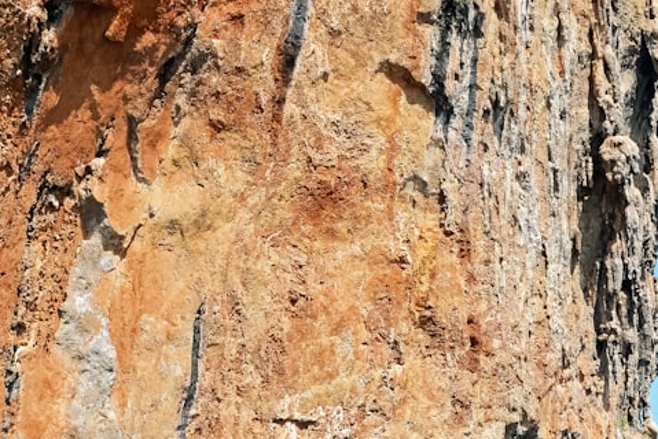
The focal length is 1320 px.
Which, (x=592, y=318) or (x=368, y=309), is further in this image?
(x=592, y=318)

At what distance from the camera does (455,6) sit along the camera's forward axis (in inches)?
863

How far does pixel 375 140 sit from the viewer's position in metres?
21.0

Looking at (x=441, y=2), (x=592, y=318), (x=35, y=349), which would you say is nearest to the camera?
(x=35, y=349)

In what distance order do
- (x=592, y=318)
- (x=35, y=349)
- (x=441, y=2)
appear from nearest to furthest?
(x=35, y=349) → (x=441, y=2) → (x=592, y=318)

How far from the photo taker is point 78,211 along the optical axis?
1889 centimetres

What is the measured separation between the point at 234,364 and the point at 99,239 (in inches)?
110

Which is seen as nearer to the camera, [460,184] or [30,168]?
[30,168]

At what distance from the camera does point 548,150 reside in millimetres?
24952

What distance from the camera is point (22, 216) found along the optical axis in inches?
698

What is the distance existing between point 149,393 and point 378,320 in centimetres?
382

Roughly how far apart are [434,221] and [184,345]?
4631 millimetres

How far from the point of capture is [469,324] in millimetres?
21410

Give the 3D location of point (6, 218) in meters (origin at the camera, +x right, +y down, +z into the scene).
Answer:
(-4.30, -0.01, 17.39)

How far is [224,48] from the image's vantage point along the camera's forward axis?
67.2ft

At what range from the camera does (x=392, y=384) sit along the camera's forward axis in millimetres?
20276

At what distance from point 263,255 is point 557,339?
668cm

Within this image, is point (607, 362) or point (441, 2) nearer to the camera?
point (441, 2)

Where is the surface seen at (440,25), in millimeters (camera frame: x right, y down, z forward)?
(1787, -3126, 21718)

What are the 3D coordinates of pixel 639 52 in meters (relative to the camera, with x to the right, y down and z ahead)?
(6.85, -3.67, 29.93)

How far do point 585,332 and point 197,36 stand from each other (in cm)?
1134

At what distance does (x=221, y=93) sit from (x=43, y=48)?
3.41 metres

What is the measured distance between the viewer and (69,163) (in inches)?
736
